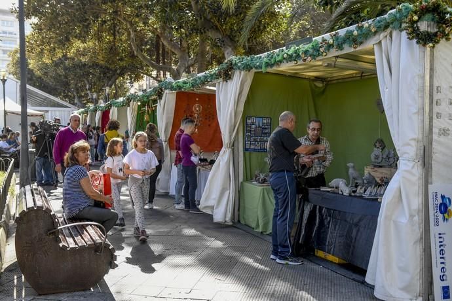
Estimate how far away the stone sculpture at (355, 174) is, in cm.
587.5
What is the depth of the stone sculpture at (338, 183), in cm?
553.5
